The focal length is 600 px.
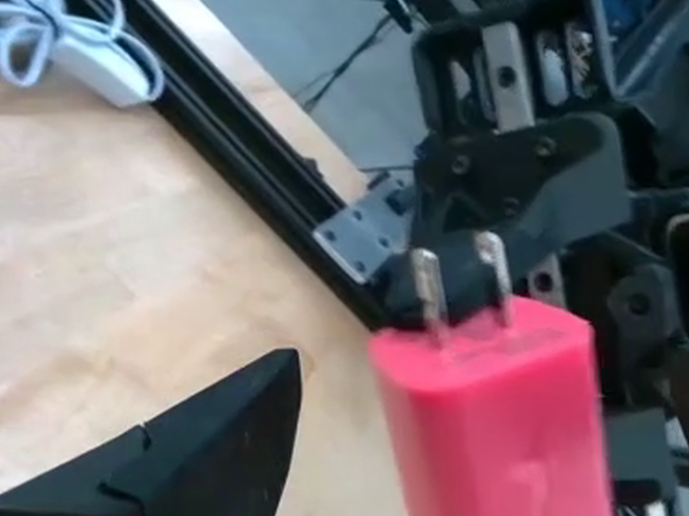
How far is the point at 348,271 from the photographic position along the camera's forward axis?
0.426 metres

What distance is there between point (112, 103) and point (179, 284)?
143 mm

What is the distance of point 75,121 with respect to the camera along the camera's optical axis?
38.0cm

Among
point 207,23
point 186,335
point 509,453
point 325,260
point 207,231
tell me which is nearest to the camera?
point 509,453

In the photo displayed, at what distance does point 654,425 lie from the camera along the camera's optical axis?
156 millimetres

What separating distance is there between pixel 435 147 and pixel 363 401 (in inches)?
9.29

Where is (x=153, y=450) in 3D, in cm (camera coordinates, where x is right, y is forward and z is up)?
(-2.1, 7.2, -2.2)

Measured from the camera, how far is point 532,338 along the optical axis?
0.098 meters

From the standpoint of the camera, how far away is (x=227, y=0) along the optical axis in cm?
277.6

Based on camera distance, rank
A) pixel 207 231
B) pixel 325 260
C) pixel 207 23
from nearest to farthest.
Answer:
pixel 207 231 → pixel 325 260 → pixel 207 23

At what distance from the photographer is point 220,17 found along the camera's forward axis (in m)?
2.633

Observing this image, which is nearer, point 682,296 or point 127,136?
point 682,296

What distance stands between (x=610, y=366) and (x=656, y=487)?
0.036 m

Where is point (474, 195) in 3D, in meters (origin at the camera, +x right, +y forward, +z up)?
(0.037, 0.165, 0.017)

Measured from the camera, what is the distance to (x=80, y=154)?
36.5cm

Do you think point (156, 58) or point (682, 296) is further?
point (156, 58)

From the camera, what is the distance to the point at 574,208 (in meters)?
0.143

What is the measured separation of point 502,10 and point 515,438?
0.437ft

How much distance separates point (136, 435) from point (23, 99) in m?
0.345

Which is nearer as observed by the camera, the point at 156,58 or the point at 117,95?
the point at 117,95

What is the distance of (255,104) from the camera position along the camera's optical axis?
0.523 metres

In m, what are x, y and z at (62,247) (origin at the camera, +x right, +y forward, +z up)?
(-0.137, 0.316, 0.005)

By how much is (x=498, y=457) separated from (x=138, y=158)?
1.154ft
